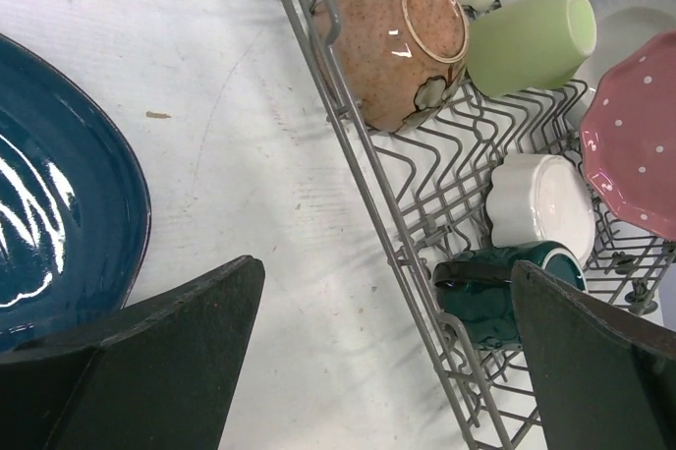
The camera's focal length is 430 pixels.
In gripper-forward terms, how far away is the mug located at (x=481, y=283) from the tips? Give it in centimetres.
8.6

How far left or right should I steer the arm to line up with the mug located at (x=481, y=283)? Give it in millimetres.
66 right

